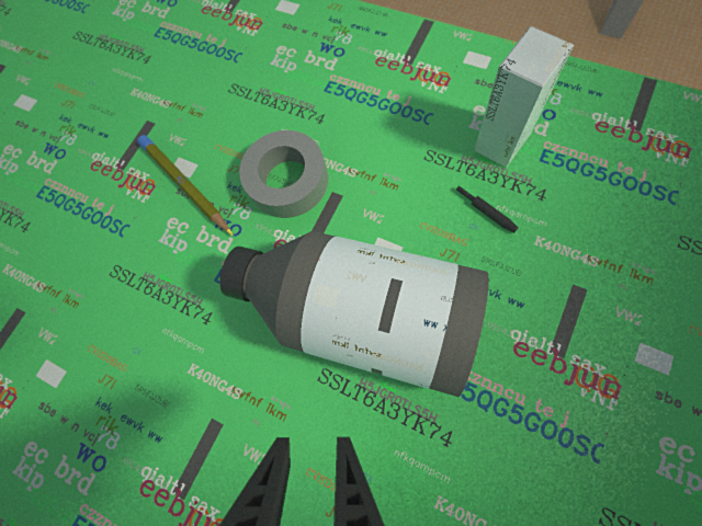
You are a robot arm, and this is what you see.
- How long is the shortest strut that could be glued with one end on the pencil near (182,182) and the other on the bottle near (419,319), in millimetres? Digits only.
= 35
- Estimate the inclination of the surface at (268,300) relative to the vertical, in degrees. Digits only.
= 42
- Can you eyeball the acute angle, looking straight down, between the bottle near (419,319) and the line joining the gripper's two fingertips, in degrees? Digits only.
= 17
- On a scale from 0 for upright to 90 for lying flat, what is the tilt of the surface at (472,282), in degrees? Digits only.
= 55
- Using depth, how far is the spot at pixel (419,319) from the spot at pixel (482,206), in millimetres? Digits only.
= 111
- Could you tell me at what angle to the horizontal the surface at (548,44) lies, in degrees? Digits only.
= 0
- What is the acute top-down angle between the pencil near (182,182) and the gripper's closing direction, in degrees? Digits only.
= 47
